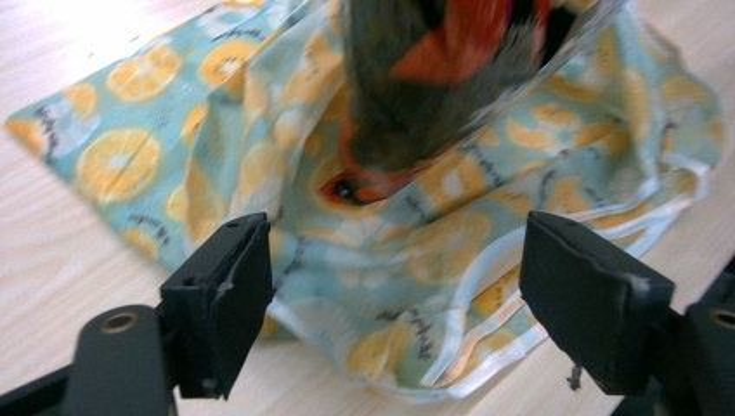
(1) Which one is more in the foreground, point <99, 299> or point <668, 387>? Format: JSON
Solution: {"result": "point <668, 387>"}
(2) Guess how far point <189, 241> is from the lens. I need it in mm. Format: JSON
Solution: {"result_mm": 206}
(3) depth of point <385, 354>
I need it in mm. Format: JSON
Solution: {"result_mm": 161}
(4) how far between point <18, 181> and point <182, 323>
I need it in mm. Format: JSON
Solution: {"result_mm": 246}
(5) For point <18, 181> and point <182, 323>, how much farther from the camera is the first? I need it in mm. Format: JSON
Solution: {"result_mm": 162}
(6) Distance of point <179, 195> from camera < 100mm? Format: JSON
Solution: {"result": false}
